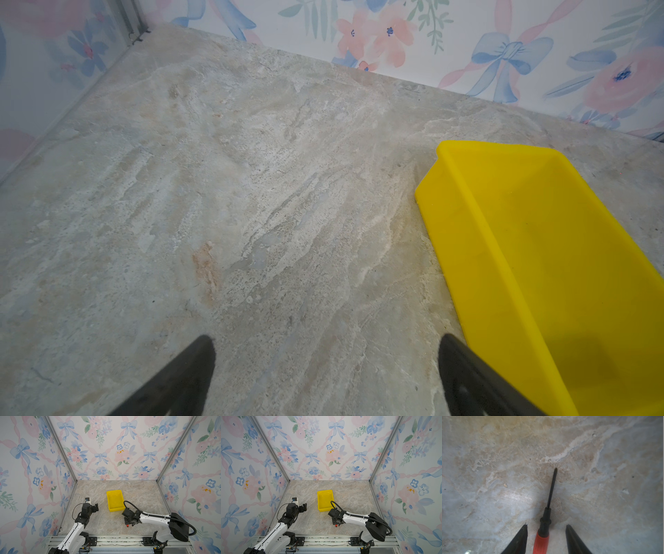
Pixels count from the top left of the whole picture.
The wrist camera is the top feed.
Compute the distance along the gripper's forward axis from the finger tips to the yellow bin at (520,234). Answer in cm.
about 19.7 centimetres

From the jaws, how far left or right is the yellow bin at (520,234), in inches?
right 10.2 inches

